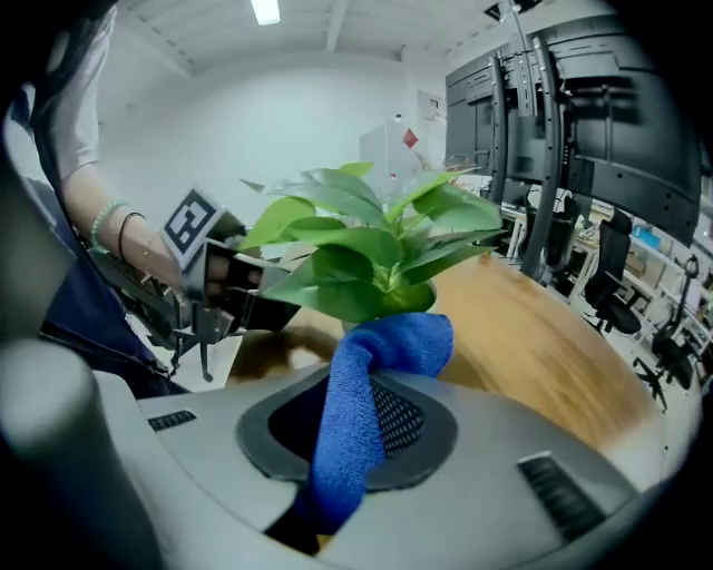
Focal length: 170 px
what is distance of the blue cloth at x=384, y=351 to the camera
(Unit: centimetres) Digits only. 10.6
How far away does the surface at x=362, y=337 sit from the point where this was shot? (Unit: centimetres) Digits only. 10.5
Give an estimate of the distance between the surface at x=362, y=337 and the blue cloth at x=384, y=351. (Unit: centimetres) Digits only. 1.8
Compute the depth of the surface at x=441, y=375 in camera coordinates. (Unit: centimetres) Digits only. 15.5
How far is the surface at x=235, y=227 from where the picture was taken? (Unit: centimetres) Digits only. 14.9
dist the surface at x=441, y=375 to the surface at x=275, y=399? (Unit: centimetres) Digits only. 16.7
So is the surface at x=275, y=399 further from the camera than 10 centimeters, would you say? No
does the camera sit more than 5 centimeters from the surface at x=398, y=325 Yes
